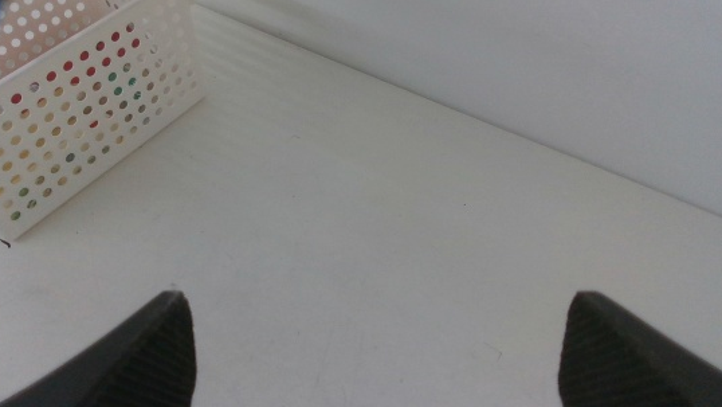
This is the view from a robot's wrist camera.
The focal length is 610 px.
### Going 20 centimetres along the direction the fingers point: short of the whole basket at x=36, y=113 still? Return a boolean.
true

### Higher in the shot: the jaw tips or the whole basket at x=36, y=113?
the whole basket at x=36, y=113

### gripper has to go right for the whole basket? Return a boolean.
false

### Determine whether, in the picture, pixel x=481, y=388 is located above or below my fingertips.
below

